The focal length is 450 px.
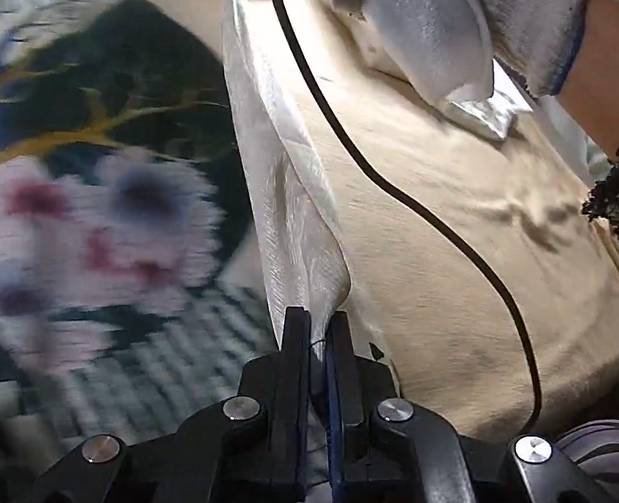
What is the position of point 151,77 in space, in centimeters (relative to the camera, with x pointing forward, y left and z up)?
(20.8, 8.2, 8.8)

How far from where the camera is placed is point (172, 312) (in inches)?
5.66

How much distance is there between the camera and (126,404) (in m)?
0.12

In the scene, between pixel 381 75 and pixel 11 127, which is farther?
pixel 381 75

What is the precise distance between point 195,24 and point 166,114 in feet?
0.35

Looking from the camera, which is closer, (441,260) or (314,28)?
(441,260)

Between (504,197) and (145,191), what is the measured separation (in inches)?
11.33

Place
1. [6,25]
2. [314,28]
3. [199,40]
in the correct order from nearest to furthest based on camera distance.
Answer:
[6,25]
[199,40]
[314,28]

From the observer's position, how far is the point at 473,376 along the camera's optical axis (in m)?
0.20

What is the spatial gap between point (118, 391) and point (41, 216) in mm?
66

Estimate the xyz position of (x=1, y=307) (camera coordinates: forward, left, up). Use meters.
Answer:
(0.111, 0.092, -0.020)

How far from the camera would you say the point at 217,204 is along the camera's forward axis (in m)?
0.18

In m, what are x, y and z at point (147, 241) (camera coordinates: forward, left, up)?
(0.154, 0.058, 0.003)

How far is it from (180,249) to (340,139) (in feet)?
0.45

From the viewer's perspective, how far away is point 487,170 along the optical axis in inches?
14.26

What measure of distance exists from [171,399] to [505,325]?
0.631 ft

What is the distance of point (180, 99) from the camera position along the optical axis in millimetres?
209

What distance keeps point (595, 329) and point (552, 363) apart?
0.322 feet

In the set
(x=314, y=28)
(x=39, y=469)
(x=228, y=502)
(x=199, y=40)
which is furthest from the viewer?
(x=314, y=28)

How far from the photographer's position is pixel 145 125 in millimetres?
186

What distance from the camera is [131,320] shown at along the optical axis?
134 millimetres

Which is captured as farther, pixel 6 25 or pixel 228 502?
pixel 6 25

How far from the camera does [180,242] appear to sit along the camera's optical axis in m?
0.16
